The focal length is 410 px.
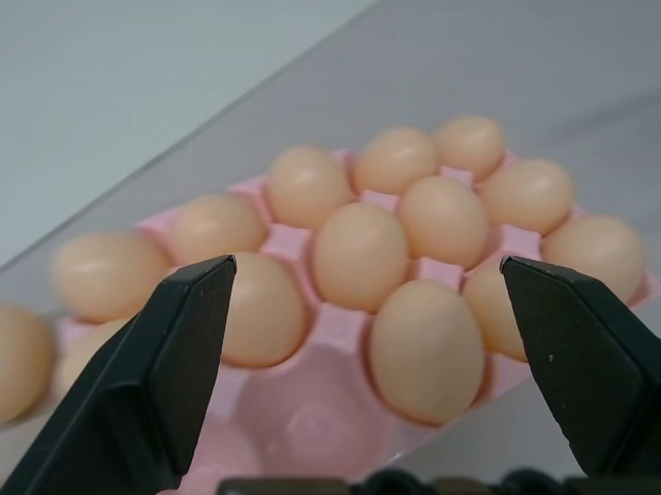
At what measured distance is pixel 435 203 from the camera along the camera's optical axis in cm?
16.7

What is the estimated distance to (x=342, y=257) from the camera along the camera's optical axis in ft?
0.503

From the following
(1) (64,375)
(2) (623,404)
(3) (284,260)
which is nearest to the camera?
(2) (623,404)

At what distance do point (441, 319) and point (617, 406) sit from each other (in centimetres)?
7.1

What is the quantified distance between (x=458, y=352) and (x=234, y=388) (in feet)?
0.246

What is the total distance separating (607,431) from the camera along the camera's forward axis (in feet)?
0.215

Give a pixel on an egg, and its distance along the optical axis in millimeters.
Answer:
(12,348), 144 millimeters

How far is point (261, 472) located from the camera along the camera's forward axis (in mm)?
129

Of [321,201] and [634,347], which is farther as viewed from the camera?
[321,201]

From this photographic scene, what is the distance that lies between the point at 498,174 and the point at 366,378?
0.120 m

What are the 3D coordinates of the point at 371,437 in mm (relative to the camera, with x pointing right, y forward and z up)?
(13, 133, -62)

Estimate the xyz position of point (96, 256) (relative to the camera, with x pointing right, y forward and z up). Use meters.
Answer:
(-0.090, 0.156, -0.003)

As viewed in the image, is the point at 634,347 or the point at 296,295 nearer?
the point at 634,347

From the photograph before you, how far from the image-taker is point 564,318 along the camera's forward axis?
0.078 m

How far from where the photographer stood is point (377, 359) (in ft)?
0.455

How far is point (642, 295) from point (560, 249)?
0.038m

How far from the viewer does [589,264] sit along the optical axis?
0.162 metres

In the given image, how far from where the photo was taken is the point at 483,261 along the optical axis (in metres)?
0.173
